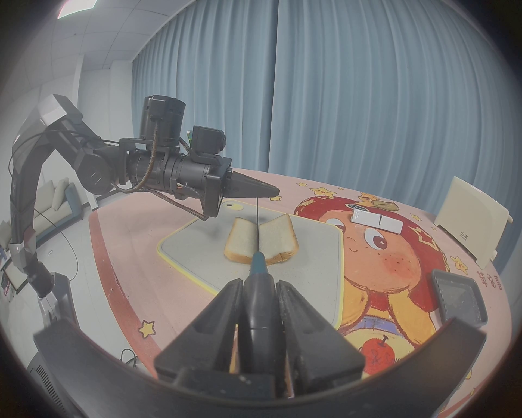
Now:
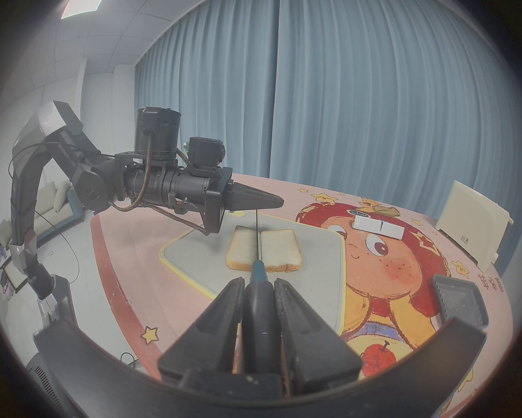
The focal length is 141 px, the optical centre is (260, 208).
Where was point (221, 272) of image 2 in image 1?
[218, 265]
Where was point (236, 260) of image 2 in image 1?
[235, 251]
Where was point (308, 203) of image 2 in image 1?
[307, 197]
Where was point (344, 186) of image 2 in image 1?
[343, 181]
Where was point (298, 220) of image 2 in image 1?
[297, 214]
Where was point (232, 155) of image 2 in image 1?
[231, 150]
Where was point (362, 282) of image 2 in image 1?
[360, 275]
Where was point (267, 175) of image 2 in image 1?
[266, 170]
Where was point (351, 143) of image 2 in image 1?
[351, 138]
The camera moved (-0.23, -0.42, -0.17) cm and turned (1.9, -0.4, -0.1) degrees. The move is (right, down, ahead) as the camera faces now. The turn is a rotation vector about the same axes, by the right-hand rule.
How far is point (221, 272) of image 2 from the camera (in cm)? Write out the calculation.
Same point in image 1: (218, 265)
Lens distortion: small
Corrected for the turn = (218, 265) rotated by (-1.9, 0.4, 0.1) degrees = (218, 270)
Shift in x = 218 - 221 = -3 px, too small to triangulate
Depth ~ 16.4 cm
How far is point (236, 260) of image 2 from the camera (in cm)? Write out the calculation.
Same point in image 1: (235, 251)
Lens distortion: small
Corrected for the turn = (235, 251) rotated by (-1.9, 0.4, 0.1) degrees = (236, 256)
Shift in y = 256 - 260 = -4 px, too small to triangulate
Depth ~ 17.0 cm
